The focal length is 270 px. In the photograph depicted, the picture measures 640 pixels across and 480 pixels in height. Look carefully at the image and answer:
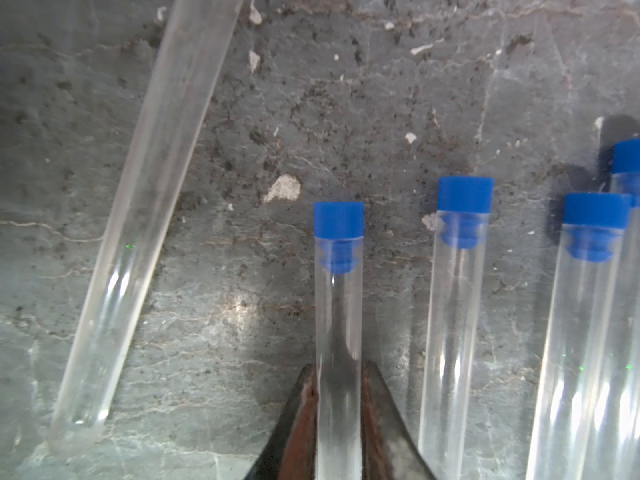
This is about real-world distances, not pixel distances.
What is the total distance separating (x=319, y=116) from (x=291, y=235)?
3.8cm

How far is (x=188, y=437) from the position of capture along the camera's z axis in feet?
0.342

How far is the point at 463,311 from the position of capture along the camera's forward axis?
0.095 meters

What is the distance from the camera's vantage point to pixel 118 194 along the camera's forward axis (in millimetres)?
92

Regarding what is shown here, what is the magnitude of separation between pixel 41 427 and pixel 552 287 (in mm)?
189

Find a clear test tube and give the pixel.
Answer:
[338, 315]

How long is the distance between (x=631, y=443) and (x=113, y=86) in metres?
0.225

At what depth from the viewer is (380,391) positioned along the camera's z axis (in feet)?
0.256

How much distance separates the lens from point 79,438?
0.105 meters

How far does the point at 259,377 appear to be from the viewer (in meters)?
0.100

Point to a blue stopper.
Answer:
(338,219)

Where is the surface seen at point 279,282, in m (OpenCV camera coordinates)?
(-0.014, 0.013, 0.095)

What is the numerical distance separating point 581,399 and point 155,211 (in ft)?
0.553

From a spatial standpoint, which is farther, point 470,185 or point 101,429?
point 101,429

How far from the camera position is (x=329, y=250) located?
8.5 cm

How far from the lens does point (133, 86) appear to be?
0.087 m

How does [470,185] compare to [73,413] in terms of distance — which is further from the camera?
[73,413]

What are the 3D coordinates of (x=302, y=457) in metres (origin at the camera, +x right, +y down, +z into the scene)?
(-0.004, 0.046, 0.064)
